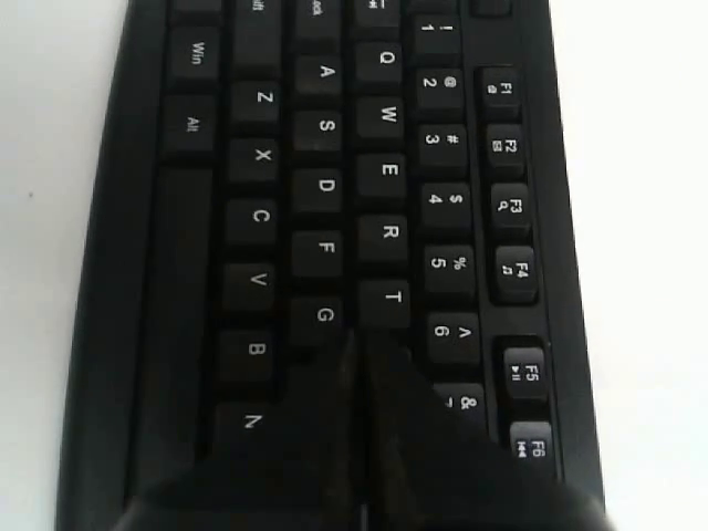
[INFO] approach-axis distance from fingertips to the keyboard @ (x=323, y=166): 6.1 centimetres.
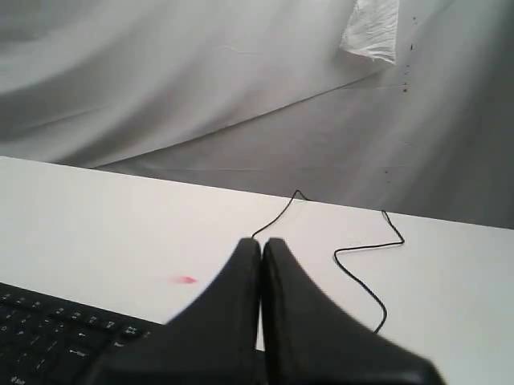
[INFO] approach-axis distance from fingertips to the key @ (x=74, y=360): 16.1 centimetres.
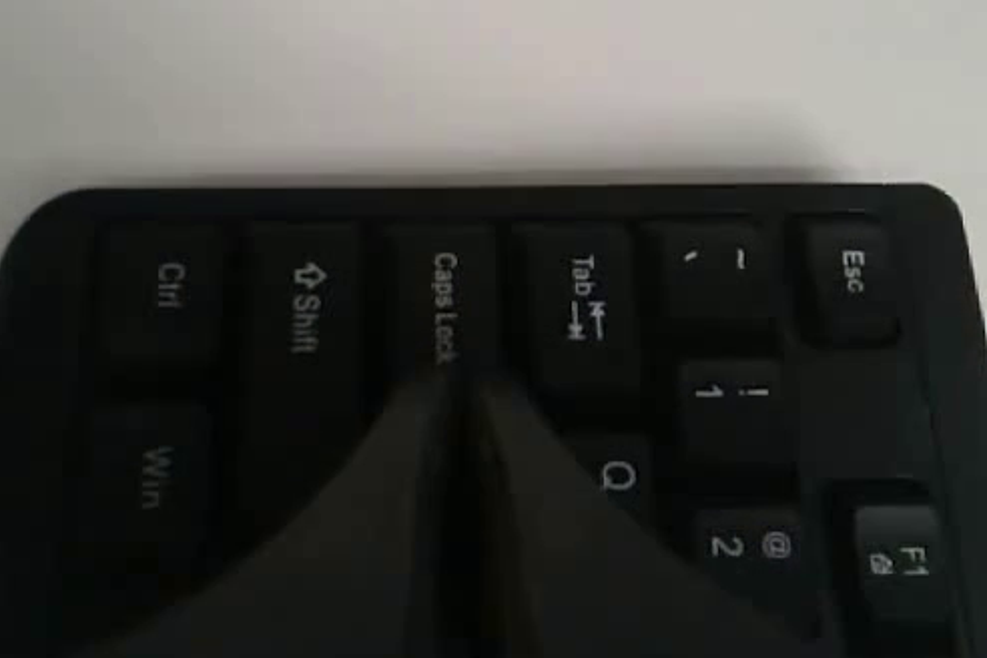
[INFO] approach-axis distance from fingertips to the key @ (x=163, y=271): 2.4 centimetres.
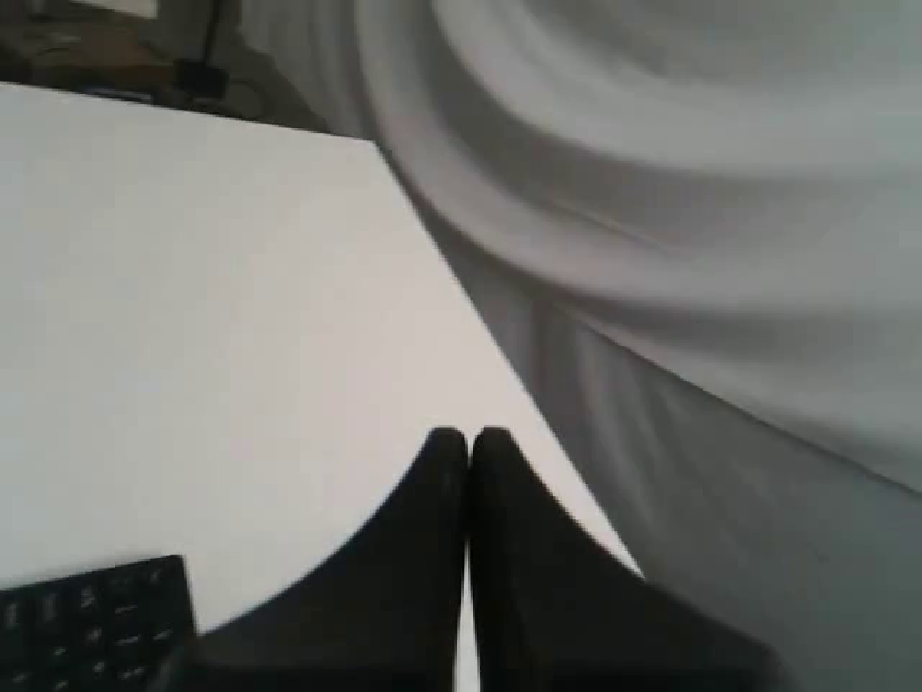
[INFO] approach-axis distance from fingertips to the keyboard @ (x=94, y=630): 22.9 centimetres.
